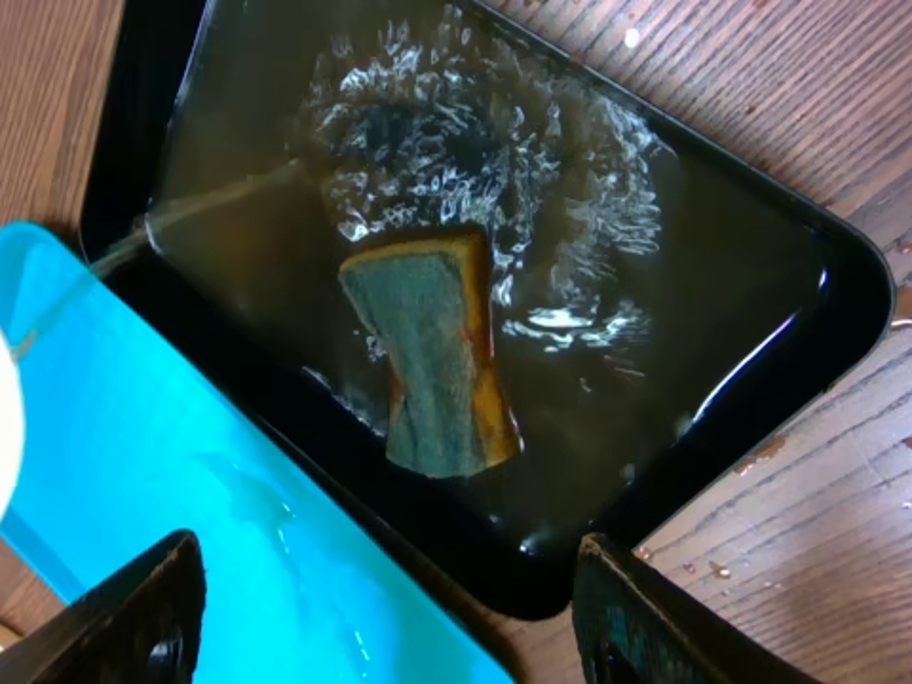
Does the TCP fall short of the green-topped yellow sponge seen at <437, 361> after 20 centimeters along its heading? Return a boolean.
false
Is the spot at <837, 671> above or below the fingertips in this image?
below
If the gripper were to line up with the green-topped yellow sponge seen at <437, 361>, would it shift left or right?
right
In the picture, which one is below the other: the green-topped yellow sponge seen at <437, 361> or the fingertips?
the fingertips
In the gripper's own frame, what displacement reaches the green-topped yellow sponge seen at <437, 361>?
right: 1.9 centimeters; down: 3.7 centimeters; forward: 14.3 centimeters
